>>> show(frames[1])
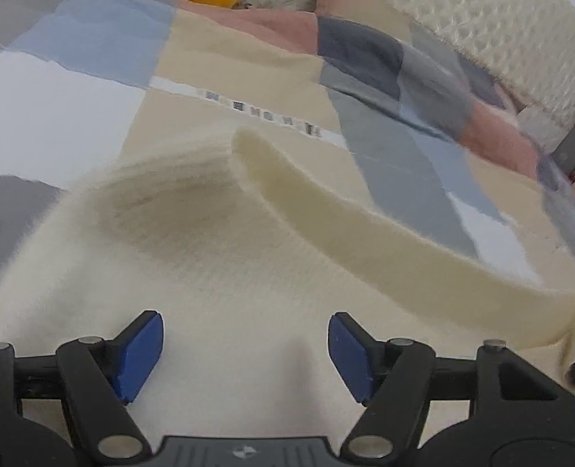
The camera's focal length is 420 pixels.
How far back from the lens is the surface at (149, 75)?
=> 17.2 in
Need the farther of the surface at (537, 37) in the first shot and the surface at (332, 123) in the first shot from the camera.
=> the surface at (537, 37) in the first shot
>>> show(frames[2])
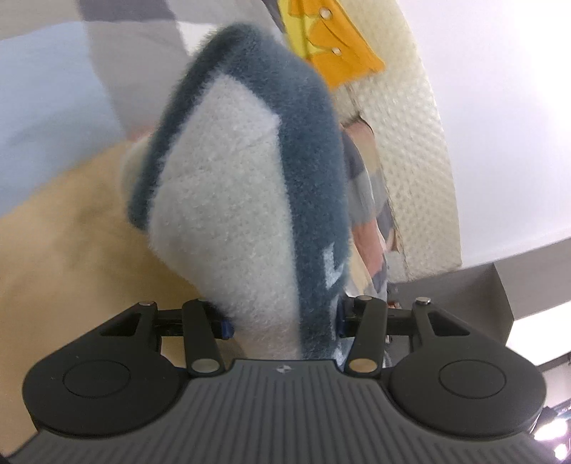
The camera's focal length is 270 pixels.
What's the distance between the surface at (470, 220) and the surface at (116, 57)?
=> 68.3 in
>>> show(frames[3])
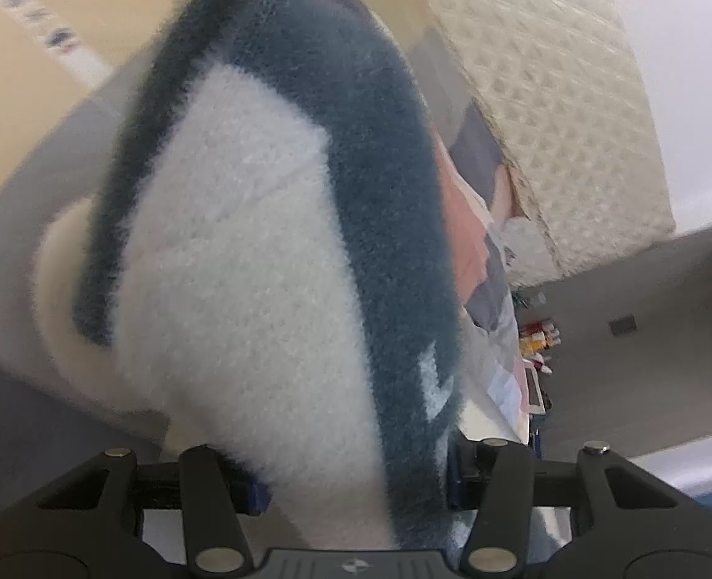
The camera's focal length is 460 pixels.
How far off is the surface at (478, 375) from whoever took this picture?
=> 29.3 in
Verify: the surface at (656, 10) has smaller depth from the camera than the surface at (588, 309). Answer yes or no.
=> yes
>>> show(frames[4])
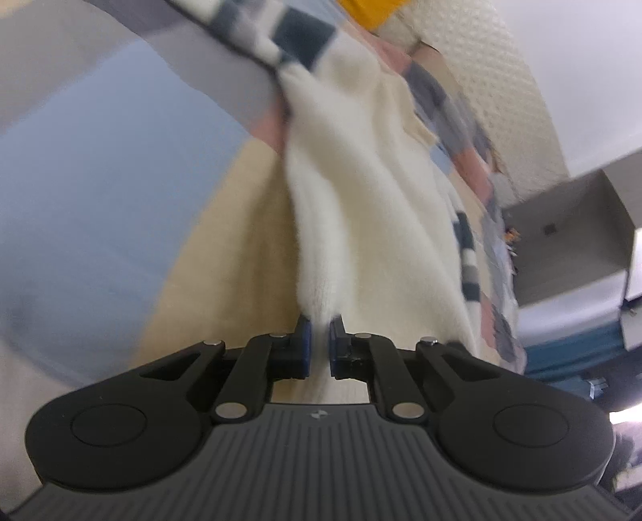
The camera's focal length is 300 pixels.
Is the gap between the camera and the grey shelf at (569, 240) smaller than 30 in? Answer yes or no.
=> no
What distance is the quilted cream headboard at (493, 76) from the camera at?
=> 40.0 in
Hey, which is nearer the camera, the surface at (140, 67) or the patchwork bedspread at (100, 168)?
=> the patchwork bedspread at (100, 168)
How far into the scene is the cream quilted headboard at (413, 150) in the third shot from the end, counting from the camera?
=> 47.0 in
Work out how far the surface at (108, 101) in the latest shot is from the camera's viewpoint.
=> 6.7 in
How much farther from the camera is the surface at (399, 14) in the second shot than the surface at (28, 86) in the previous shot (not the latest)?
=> 26.3 in
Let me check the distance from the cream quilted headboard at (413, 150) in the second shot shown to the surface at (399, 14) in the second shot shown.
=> 27.3 in
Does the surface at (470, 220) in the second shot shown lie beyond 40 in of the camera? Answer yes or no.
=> yes
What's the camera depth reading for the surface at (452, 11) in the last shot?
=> 33.2 in
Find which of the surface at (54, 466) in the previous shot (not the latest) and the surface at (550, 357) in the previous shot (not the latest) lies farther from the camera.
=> the surface at (550, 357) in the previous shot (not the latest)
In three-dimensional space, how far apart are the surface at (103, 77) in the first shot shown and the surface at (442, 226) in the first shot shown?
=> 16.2 in
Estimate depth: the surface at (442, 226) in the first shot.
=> 19.0 in
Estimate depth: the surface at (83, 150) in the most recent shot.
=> 5.9 in
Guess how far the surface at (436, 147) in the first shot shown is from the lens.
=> 27.9 in
